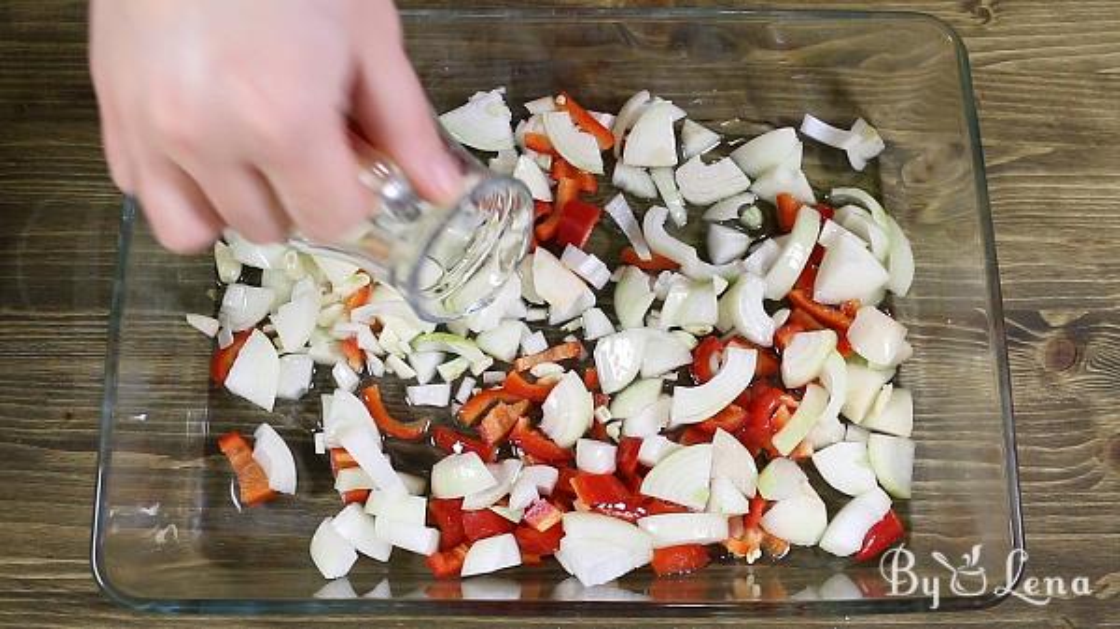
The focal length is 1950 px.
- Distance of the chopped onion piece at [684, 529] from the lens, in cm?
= 74.7
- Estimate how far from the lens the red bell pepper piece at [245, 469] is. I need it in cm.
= 76.6
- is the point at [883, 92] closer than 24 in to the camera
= No
